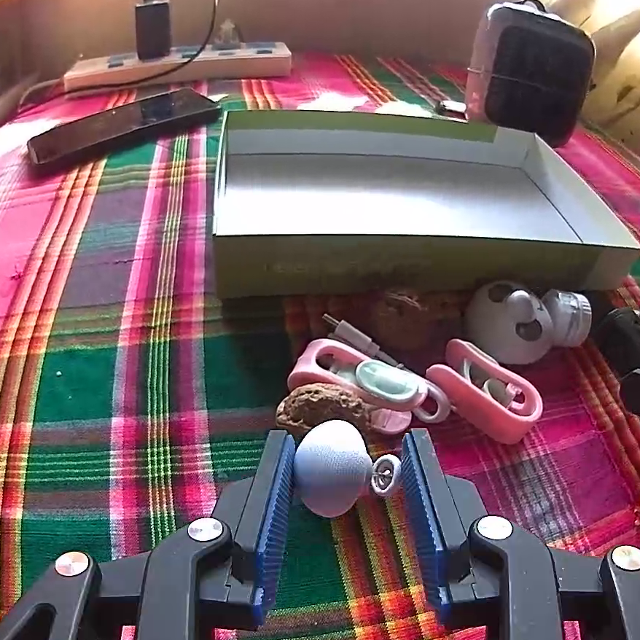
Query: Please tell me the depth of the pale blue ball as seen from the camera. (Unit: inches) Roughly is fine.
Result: 4 in
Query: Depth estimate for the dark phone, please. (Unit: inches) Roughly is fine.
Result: 12 in
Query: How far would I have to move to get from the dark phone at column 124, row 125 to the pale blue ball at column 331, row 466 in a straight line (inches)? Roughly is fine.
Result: 13 in
